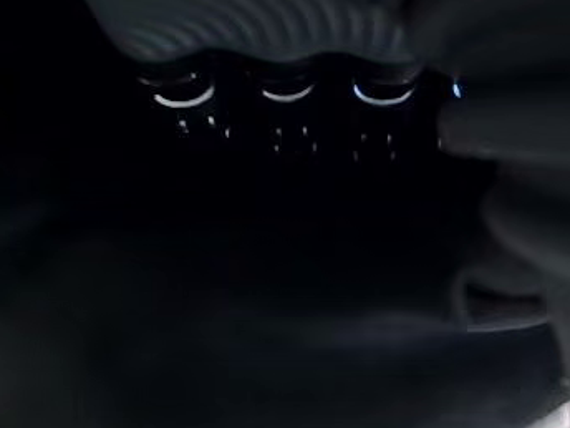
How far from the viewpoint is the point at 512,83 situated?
53mm

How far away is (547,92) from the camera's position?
5.0 centimetres

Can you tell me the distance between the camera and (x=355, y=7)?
0.226ft

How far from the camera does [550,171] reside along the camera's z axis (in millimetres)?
58

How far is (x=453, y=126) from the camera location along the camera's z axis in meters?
0.060

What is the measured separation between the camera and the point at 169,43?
0.088 meters

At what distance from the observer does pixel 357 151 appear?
0.385ft

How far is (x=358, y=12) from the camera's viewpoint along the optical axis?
69 mm

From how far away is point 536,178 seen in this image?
0.059 meters
